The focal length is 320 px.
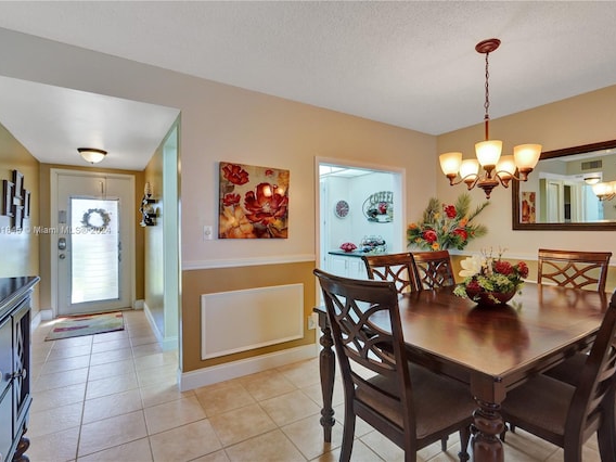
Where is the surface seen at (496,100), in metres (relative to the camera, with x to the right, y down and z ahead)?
(1.81, -1.25, 3.05)

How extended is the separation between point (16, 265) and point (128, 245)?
1797 millimetres

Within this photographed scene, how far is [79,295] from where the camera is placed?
494 centimetres

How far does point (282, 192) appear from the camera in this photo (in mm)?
2996

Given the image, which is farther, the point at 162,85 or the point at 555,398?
the point at 162,85

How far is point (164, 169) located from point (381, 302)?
3015 mm

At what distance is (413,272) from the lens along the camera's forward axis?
2483 millimetres

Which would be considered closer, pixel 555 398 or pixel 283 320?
pixel 555 398

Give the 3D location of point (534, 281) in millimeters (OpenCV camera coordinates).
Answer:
(2366, 527, 3307)

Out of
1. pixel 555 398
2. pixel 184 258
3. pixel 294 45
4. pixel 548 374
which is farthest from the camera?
pixel 184 258

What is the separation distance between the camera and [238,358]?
9.24ft

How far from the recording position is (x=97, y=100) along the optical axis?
2406 mm

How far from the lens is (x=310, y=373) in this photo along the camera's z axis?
2833 mm

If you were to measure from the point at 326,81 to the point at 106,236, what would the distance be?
14.0 ft

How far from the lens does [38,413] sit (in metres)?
2.27

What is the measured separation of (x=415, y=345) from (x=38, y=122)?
11.6ft

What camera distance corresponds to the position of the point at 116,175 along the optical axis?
5093mm

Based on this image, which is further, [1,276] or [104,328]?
[104,328]

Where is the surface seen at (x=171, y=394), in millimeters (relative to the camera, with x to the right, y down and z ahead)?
(-1046, 1258, 2536)

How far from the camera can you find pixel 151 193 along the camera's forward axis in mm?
4312

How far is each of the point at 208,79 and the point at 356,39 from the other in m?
1.27

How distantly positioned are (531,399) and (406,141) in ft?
10.2

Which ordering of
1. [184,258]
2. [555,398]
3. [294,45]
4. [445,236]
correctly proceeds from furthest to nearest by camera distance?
[445,236]
[184,258]
[294,45]
[555,398]
